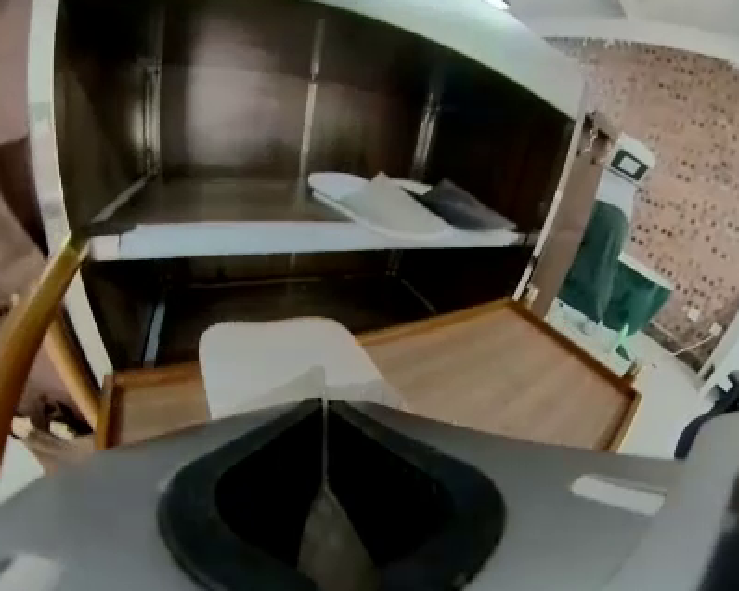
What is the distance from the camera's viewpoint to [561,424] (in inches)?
12.39

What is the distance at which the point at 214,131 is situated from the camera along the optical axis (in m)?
0.49

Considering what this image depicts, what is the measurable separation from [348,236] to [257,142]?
0.41m

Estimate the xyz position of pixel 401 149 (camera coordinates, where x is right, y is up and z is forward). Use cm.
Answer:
(10.1, 41.2, 74.0)

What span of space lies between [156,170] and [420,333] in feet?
2.04

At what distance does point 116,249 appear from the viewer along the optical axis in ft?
0.68

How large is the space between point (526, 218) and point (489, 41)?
0.36m

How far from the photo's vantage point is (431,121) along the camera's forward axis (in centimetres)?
71.7

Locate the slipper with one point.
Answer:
(279, 352)

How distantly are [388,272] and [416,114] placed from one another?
20.08 inches

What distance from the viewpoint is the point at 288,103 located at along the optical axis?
529 millimetres

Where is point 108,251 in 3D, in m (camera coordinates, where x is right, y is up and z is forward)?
(-0.254, 0.039, 0.203)

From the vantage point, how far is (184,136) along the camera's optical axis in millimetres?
465

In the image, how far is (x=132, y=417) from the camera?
189mm

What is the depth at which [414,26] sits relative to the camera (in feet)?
0.69
